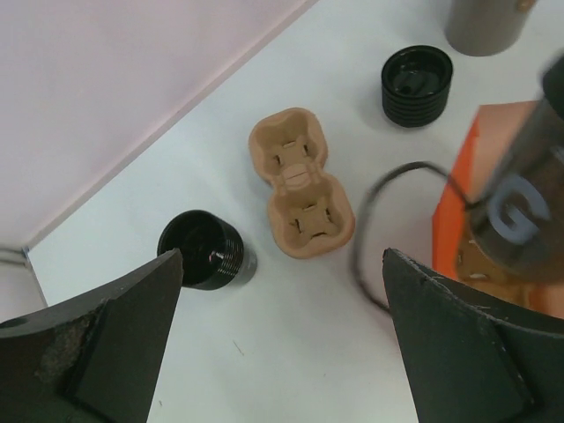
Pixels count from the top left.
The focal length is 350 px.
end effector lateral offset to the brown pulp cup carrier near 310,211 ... 3.9 centimetres right
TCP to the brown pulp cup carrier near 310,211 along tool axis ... 23.1 centimetres
